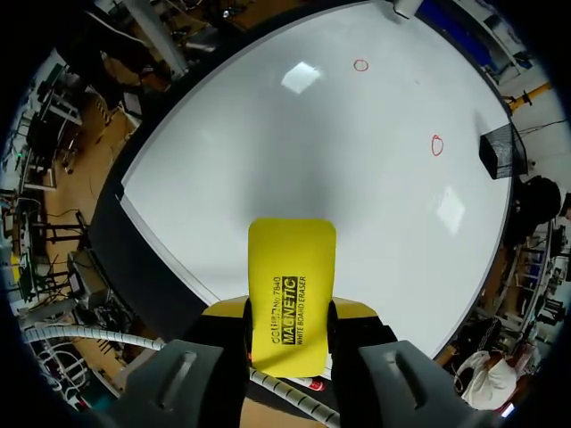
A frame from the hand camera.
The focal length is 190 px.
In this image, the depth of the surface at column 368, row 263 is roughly 0.194 m.
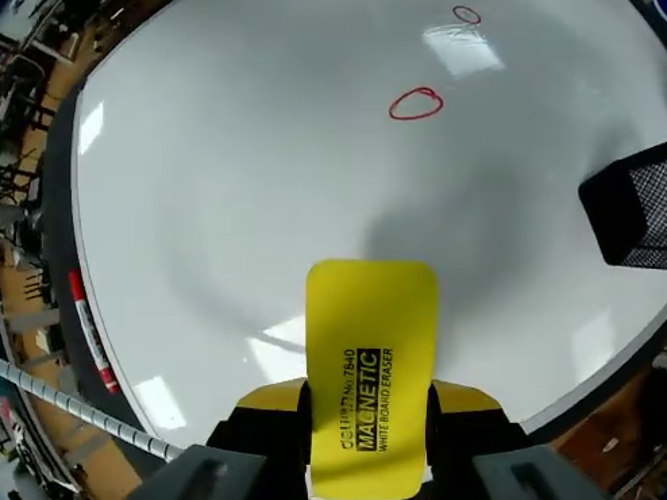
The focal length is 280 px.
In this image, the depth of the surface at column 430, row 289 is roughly 0.094 m.
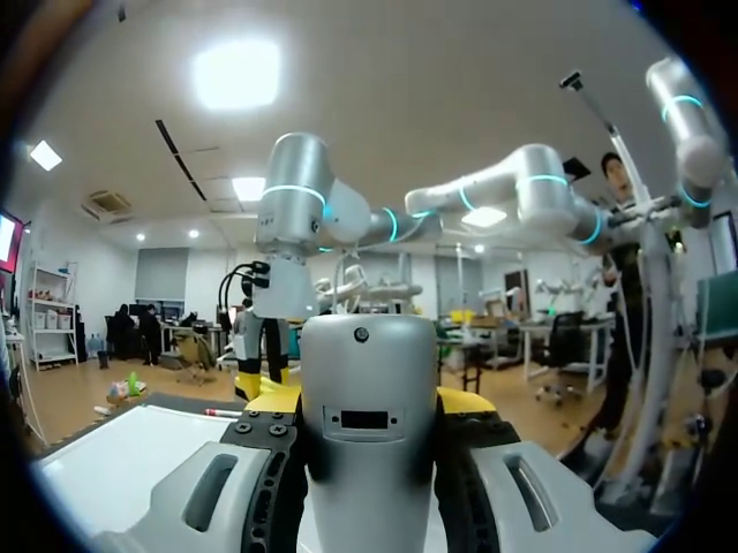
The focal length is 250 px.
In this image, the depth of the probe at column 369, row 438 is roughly 0.067 m.
